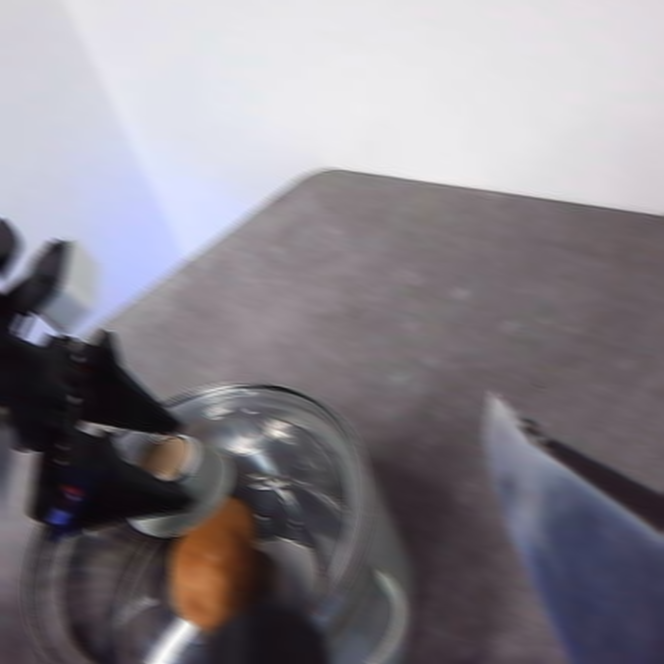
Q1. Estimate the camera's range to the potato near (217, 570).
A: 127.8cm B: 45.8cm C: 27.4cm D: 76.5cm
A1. B

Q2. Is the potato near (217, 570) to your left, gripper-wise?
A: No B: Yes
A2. B

